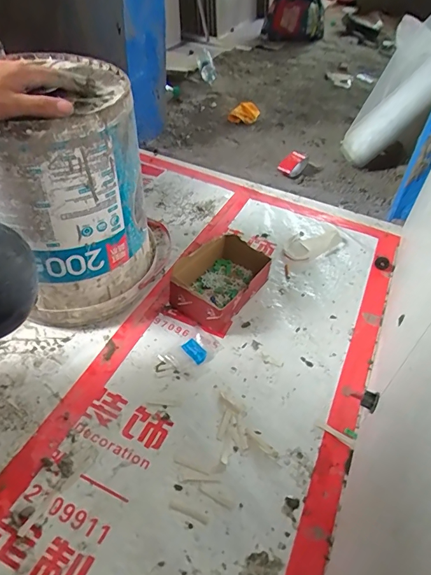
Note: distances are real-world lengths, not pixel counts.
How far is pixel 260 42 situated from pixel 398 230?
187.8 cm

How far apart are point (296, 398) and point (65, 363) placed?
1.288 ft

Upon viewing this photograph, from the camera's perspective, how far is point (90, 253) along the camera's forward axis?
662mm

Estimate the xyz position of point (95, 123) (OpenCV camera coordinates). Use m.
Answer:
(-0.159, -0.219, 0.547)

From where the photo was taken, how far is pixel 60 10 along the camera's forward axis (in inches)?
42.76

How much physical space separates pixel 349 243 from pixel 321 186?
0.330 meters

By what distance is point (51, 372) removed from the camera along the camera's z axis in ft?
2.235

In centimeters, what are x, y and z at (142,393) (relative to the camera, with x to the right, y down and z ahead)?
(-11.8, 17.3, 66.7)

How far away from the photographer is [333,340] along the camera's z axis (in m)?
0.771

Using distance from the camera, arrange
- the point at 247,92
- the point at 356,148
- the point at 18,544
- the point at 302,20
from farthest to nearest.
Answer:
the point at 302,20 > the point at 247,92 > the point at 356,148 > the point at 18,544

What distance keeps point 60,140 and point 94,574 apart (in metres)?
0.537

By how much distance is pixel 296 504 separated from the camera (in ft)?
1.848

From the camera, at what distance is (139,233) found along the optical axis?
735 millimetres

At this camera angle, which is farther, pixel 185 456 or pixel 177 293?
pixel 177 293

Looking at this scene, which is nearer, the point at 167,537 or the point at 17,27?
the point at 167,537

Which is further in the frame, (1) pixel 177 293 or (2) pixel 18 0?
(2) pixel 18 0

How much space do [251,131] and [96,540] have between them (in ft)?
4.427

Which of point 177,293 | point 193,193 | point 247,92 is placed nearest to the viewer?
point 177,293

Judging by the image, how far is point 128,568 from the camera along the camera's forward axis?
496 millimetres

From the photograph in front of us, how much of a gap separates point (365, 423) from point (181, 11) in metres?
2.249

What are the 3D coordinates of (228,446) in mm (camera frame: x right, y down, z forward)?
(19, 237, 611)

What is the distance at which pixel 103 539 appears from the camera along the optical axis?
0.516m

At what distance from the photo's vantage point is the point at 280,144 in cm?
140.8
